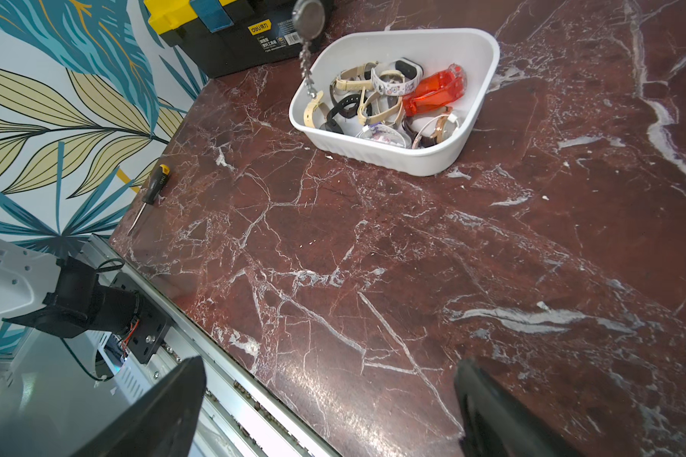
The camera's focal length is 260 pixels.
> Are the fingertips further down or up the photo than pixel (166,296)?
The fingertips are further down in the photo.
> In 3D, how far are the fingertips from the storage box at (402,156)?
236 mm away.
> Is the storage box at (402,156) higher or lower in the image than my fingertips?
The storage box at (402,156) is higher in the image.
